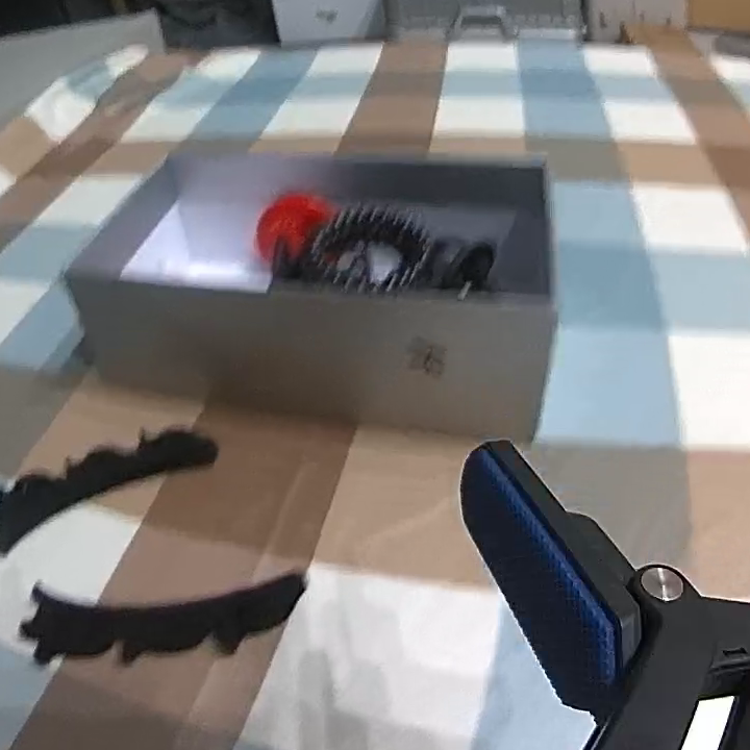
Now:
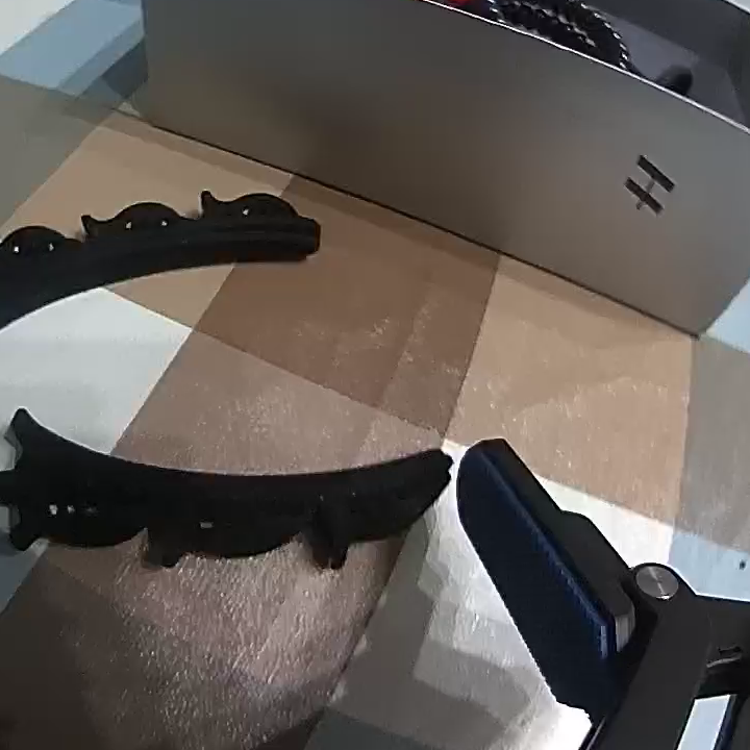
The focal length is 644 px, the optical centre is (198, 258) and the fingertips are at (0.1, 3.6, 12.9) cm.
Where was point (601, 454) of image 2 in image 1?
[433, 555]
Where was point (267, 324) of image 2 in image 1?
[188, 510]
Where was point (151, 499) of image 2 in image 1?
[122, 623]
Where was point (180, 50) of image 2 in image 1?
[112, 341]
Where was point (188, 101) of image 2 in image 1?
[127, 369]
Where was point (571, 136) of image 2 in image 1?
[364, 347]
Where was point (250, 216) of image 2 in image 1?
[169, 445]
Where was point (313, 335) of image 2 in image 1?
[219, 512]
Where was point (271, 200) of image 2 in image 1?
[182, 432]
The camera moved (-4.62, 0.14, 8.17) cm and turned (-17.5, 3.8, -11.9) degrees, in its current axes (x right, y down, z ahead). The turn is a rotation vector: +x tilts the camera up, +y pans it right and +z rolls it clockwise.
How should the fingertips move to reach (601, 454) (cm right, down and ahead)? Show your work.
Match in image 1: (433, 555)
Lens distortion: too large to triangulate
Depth by eye ≈ 12.3 cm
Right of the camera ≈ 9.4 cm
Down from the camera ≈ 4.6 cm
From the fingertips = (right, down, depth) - fingertips = (9.4, 4.6, 12.3) - (0.1, 3.6, 12.9) = (9.3, 1.0, -0.6) cm
If I closed now, would that point be between the fingertips? no
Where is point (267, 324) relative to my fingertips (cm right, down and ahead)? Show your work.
Match in image 1: (188, 510)
Lens distortion: small
Without the rotation = (188, 510) rotated by (17.5, -3.8, 11.9) degrees = (118, 292)
Shift in x = 118 - 267 = -149 px
Pixels from centre = 118 - 198 = -80 px
Depth = (focal length × move right - pixels from centre × move ahead) / shift = (644 × (-4.62) - (-80) × 8.17) / (-149) = (-2975.28 - (-653.6)) / (-149) = -2321.68 / (-149) = 15.6 cm
Right of the camera = (x - centre x) × depth / focal length = (267 - 198) × 15.6 / 644 = 1.7 cm
Down from the camera = (y - centre y) × depth / focal length = (324 - 258) × 15.6 / 644 = 1.6 cm
From the fingertips = (right, down, depth) - fingertips = (1.7, 1.6, 15.6) - (0.1, 3.6, 12.9) = (1.6, -2.0, 2.7) cm
If I closed now, would that point be between the fingertips? no
